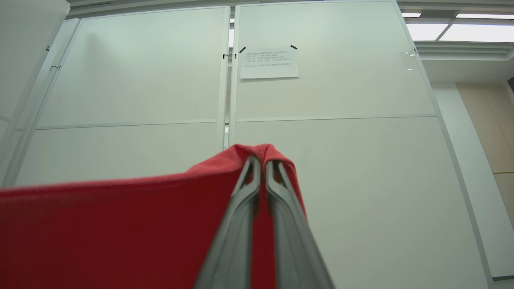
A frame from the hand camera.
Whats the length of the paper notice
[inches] 12.1
